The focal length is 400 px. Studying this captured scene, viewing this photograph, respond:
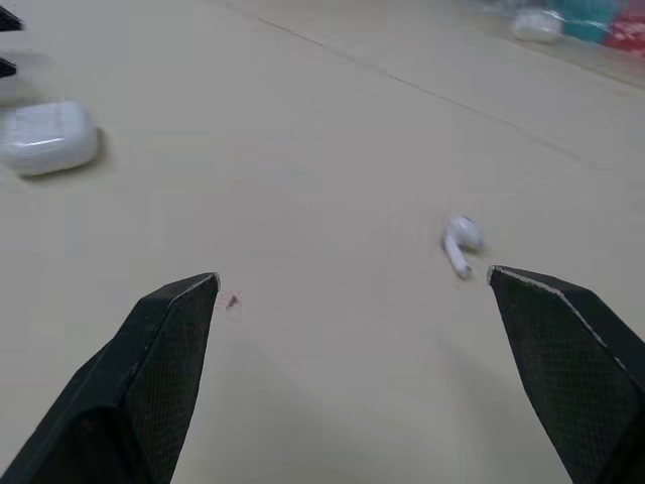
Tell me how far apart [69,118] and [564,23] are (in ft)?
1.517

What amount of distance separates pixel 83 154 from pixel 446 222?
208 mm

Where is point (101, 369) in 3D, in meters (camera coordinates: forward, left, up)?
(0.061, 0.034, -0.020)

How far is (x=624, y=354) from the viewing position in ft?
0.200

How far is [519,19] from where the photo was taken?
408 millimetres

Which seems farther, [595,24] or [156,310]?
[595,24]

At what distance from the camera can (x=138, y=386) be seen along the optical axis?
60 mm

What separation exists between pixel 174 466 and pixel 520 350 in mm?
76

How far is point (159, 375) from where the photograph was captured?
0.066 m

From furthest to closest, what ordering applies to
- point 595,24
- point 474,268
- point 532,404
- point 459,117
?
point 595,24 → point 459,117 → point 474,268 → point 532,404

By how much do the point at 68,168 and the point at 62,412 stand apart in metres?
0.212

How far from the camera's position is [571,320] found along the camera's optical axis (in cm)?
7.1

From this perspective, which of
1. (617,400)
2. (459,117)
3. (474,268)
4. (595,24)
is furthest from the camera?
(595,24)

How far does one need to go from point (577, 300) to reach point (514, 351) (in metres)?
0.025

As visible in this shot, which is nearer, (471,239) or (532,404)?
(532,404)

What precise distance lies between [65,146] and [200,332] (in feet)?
0.628

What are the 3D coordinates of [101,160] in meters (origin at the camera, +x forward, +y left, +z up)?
(0.232, 0.131, 0.047)

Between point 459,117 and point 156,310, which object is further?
point 459,117

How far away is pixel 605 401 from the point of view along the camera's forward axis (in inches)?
2.47

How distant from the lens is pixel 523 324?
0.088 m

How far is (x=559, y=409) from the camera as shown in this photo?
7.3cm

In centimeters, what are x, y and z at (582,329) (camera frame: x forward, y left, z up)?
(6.8, -4.5, -1.5)

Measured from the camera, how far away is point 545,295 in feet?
0.260
